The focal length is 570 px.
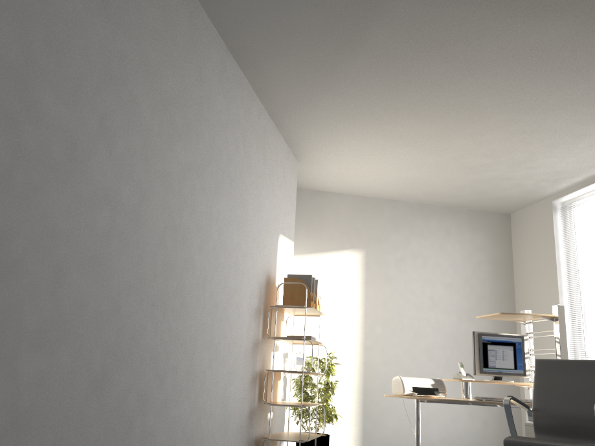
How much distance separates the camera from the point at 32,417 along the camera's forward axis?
1.99 metres

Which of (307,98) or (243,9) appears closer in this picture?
(243,9)

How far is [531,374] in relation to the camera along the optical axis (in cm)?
535

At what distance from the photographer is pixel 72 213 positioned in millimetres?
2219

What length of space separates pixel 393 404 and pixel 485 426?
1147 millimetres

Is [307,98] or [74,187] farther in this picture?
[307,98]

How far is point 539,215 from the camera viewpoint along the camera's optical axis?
22.3ft

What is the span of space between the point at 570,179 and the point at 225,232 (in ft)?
13.3

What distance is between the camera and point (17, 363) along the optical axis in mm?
1913

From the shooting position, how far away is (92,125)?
92.7 inches

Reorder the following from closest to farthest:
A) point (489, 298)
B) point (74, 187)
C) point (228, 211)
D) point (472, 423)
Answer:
point (74, 187) → point (228, 211) → point (472, 423) → point (489, 298)

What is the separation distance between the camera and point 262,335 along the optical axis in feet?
15.3

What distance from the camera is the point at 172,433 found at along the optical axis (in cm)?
304

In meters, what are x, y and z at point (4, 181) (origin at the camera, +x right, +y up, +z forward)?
(-0.96, 0.14, 1.86)

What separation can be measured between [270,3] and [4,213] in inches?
86.3

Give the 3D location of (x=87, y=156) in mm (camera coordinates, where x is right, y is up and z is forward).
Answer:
(-852, 268, 2320)

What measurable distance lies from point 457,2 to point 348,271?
12.5 feet

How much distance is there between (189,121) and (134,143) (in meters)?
0.66

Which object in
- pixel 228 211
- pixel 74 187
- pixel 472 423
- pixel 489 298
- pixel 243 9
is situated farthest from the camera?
pixel 489 298

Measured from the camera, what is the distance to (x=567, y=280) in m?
6.40

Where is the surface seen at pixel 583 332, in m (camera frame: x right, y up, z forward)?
(2.98, -1.14, 6.04)

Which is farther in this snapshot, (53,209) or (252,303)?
(252,303)

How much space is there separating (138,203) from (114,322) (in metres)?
0.57
